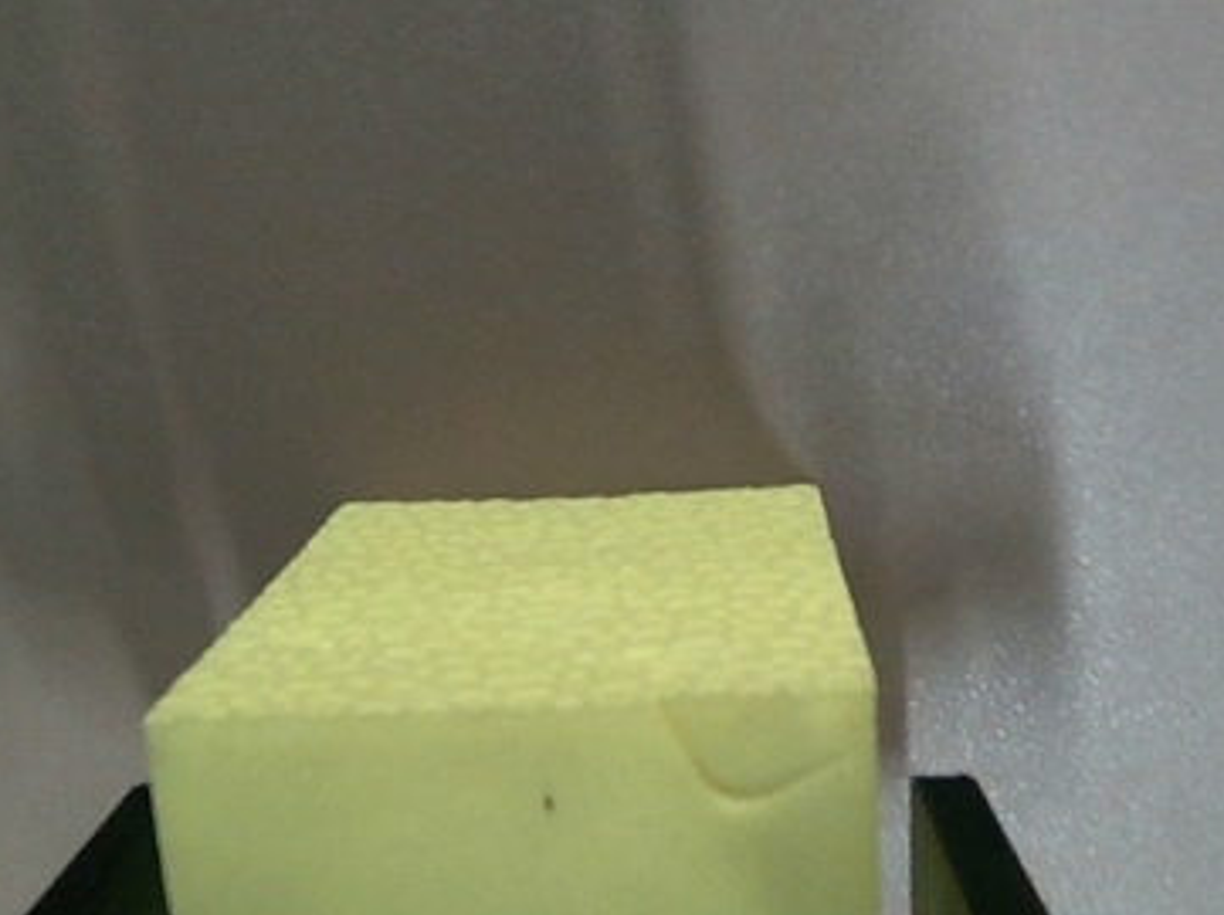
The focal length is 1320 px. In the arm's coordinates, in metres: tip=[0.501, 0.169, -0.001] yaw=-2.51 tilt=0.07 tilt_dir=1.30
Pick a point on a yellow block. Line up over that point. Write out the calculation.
Yellow block: pixel (517, 862)
Where the gripper would land: (563, 782)
Offset right in the image ≈ 0.003 m
Offset up in the image ≈ 0.026 m, after correcting for the viewing angle (in raw pixels, the point is below the landing spot)
Image right, in the arm's axes = (cos(yaw), sin(yaw)) = (cos(-2.51), sin(-2.51)) = (-0.807, -0.590)
Image up, in the arm's axes = (-sin(yaw), cos(yaw)) = (0.590, -0.807)
Move = offset right × image right + offset up × image up = 0.003 × (-0.807, -0.590) + 0.026 × (0.590, -0.807) = (0.013, -0.023) m
New position = tip + move = (0.501, 0.169) + (0.013, -0.023) = (0.514, 0.146) m
Distance to move = √(0.013² + (-0.023)²) = 0.026 m
Lined up already (within 0.02 m)? 0.026 ≥ 0.02, so no
